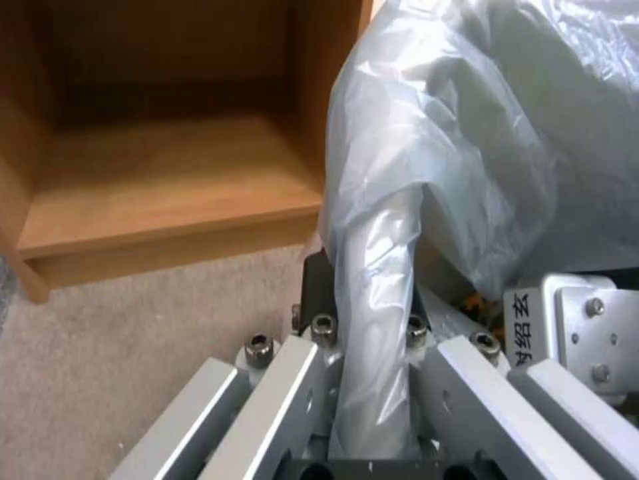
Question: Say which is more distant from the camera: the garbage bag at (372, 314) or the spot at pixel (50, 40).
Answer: the spot at pixel (50, 40)

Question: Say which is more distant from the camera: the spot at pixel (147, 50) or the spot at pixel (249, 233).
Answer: the spot at pixel (147, 50)

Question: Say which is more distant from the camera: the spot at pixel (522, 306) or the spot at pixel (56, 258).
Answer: the spot at pixel (56, 258)

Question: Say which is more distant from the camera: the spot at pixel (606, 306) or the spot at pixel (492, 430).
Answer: the spot at pixel (606, 306)

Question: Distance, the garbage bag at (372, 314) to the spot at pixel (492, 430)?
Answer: 1.4 inches

